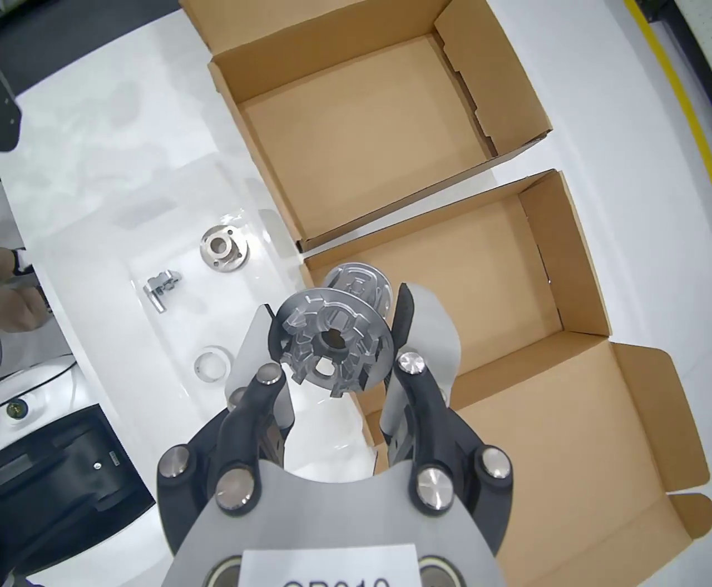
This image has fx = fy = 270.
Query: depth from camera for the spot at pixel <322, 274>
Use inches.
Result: 13.1 in.
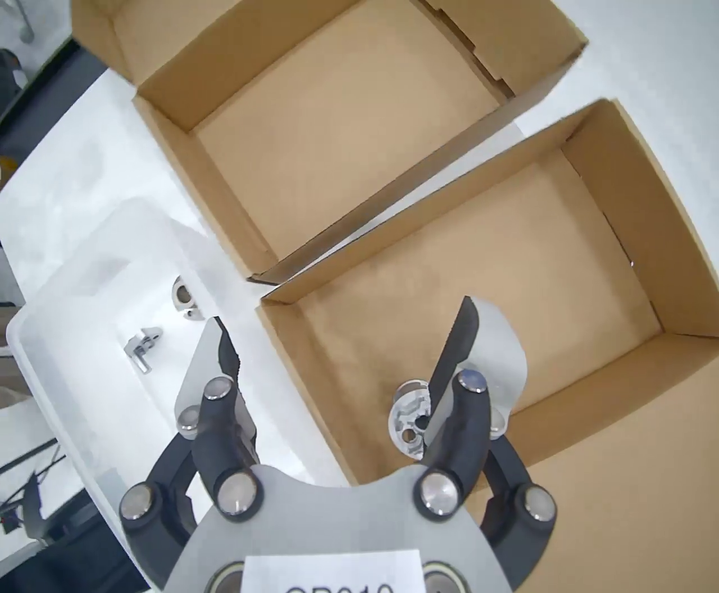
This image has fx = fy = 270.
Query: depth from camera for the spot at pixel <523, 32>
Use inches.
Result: 8.0 in.
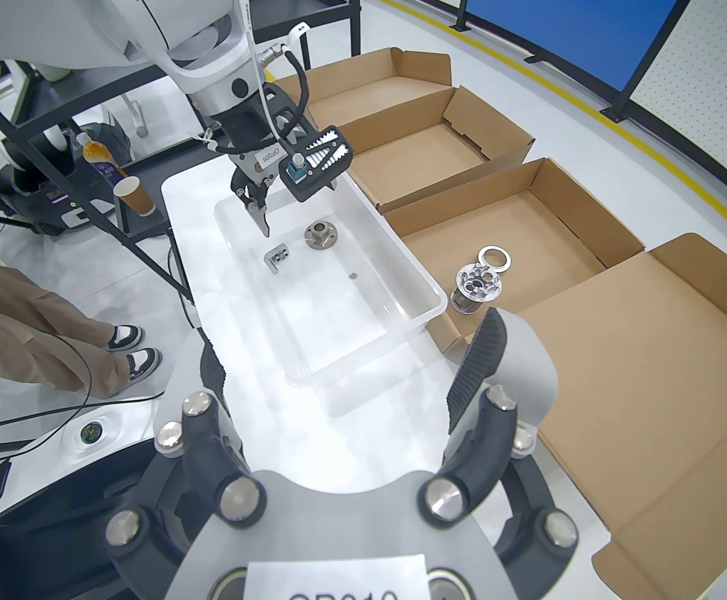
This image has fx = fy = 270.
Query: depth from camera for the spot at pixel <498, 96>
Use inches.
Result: 67.0 in.
